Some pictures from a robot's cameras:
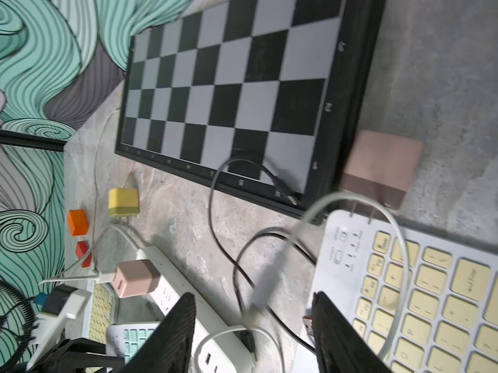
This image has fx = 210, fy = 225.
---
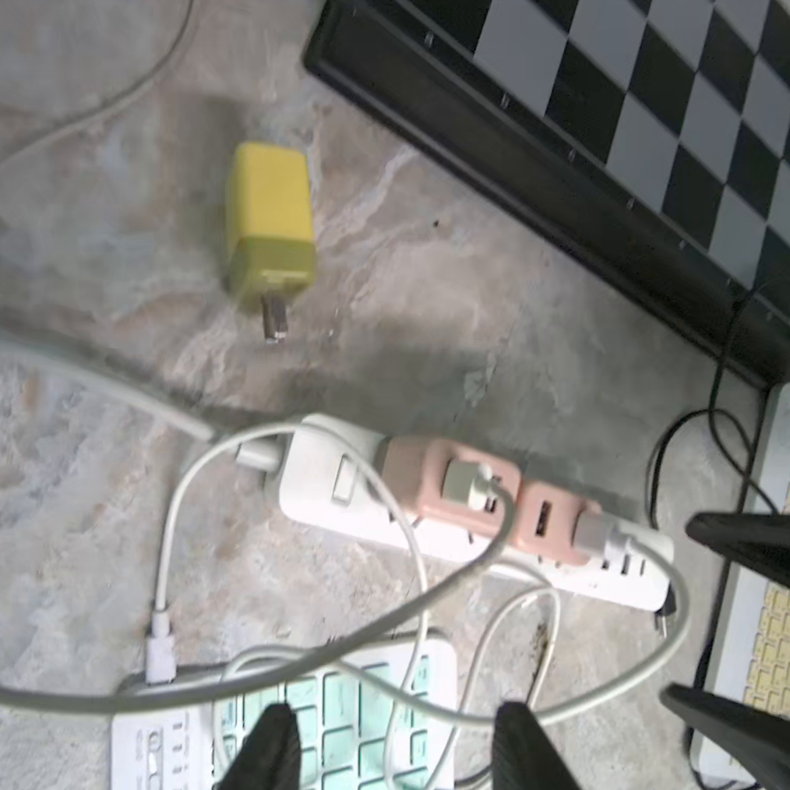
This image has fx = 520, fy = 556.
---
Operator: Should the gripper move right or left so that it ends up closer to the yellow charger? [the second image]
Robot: left
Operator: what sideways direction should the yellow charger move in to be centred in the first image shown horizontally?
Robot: right
